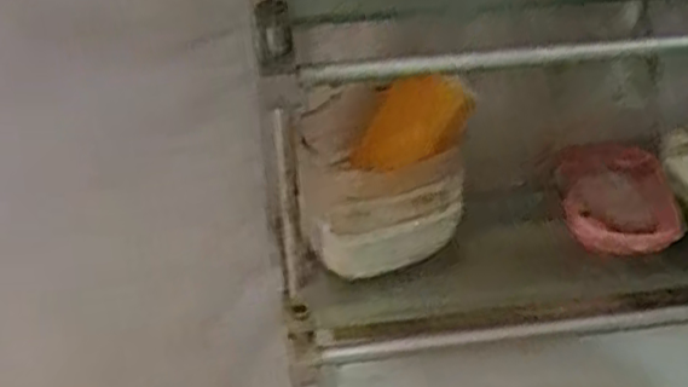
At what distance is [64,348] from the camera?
0.697m

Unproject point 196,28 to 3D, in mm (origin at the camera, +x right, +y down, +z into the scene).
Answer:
(-92, -103, 500)

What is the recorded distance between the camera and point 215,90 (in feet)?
1.849

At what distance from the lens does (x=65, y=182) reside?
700 millimetres

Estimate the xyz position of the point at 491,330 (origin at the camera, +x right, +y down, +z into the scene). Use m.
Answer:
(0.106, 0.098, 0.572)

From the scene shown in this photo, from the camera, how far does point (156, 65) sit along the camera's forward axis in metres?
0.544

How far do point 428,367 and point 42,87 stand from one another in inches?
14.09

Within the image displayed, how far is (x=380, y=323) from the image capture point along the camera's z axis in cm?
55.6

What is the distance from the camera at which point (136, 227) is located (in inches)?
26.29

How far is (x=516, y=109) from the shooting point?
60.0cm

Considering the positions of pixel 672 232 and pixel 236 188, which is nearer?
pixel 672 232

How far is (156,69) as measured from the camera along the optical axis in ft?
1.800

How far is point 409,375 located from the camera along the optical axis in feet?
1.823

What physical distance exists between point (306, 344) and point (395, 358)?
0.212ft

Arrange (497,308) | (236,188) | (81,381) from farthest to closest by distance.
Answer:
(81,381)
(236,188)
(497,308)

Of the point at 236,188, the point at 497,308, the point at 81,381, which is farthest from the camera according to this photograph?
the point at 81,381

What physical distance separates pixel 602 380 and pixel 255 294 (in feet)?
0.945

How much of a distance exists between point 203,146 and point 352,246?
141mm

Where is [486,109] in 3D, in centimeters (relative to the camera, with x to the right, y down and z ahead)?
(10.4, -6.1, 58.5)

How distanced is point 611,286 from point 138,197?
372 millimetres

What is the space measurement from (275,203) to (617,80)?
0.252 meters

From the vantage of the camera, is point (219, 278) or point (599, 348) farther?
point (219, 278)

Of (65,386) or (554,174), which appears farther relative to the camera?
(65,386)
